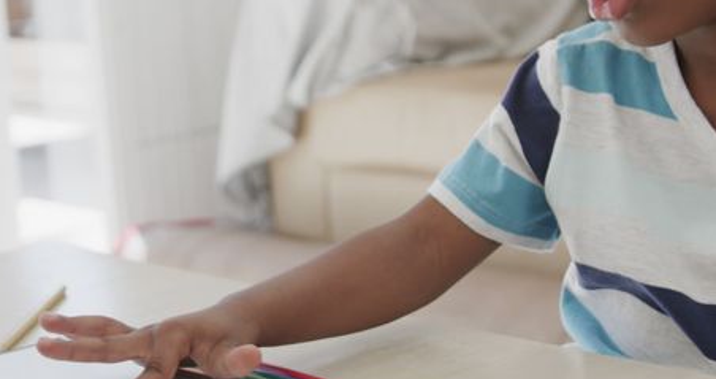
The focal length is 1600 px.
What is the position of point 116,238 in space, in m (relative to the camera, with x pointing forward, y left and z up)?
(3.04, 0.46, -0.09)

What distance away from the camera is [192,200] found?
10.3ft

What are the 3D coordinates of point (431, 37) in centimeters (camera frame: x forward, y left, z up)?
(261, -12, 25)

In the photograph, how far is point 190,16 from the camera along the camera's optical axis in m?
3.06

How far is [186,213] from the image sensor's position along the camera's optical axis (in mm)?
3113

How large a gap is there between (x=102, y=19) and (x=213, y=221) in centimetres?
43

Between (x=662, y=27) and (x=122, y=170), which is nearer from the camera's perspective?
(x=662, y=27)

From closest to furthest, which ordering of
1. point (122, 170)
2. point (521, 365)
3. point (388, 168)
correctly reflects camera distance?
1. point (521, 365)
2. point (388, 168)
3. point (122, 170)

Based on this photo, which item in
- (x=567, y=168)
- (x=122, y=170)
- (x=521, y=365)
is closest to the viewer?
(x=521, y=365)

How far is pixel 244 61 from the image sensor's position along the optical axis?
8.95ft

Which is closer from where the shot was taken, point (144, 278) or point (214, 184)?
point (144, 278)

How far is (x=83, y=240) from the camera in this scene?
3107 millimetres

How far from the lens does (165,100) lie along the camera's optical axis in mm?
3035

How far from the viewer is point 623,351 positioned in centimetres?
97

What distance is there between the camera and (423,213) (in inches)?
38.2

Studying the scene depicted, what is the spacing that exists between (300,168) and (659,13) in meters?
1.83

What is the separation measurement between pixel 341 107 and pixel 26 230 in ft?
2.63

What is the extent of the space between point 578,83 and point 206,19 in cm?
215

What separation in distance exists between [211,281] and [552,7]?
6.11ft

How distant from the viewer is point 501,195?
98cm

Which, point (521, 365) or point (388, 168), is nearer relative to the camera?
point (521, 365)

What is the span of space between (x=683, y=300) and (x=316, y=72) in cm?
171

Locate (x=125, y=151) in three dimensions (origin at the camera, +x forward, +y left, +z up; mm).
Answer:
(2993, 437, 71)
